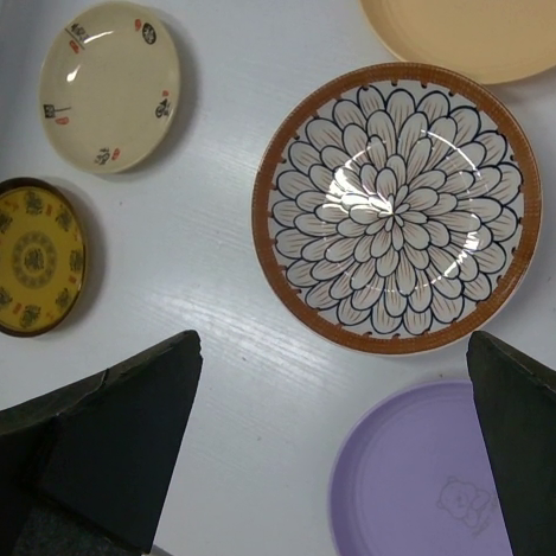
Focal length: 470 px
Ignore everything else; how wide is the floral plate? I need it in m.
0.203 m
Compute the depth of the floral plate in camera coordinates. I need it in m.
0.351 m
